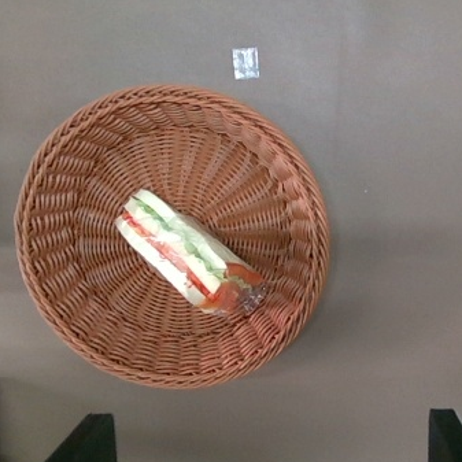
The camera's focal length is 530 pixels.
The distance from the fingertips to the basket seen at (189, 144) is 40.1 centimetres.
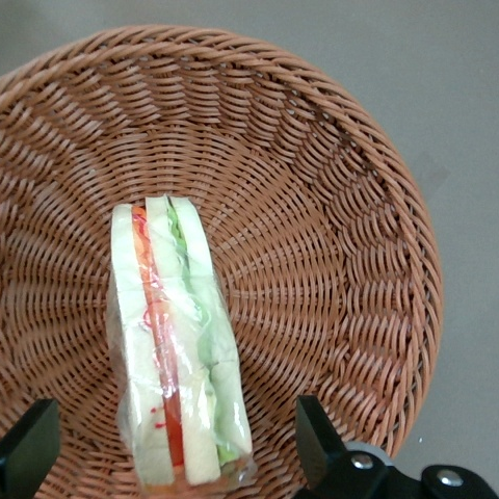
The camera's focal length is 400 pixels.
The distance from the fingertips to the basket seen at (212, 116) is 16.4 centimetres.
